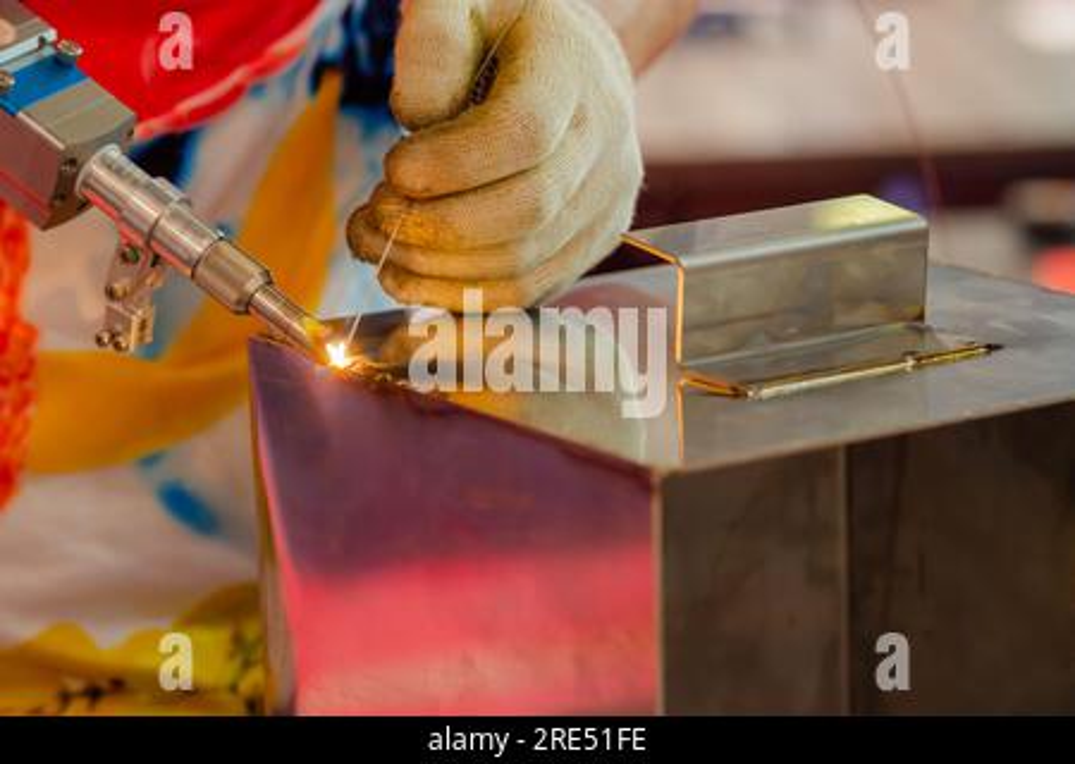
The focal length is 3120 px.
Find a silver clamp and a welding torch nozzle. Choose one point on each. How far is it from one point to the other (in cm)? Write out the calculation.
Silver clamp: pixel (130, 299), depth ≈ 105.1 cm
Welding torch nozzle: pixel (192, 244), depth ≈ 103.0 cm
Difference in the image plane ≈ 2.9 cm
Depth difference = 105.1 - 103.0 = 2.1 cm
Total distance = sqrt(difference in the image plane^2 + depth difference^2) = sqrt(2.9^2 + 2.1^2) = 3.6 cm
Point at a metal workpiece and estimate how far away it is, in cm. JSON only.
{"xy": [803, 297], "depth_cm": 105.8}
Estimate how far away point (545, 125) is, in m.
1.09
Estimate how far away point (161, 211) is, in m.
1.03
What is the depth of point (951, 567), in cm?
98.4
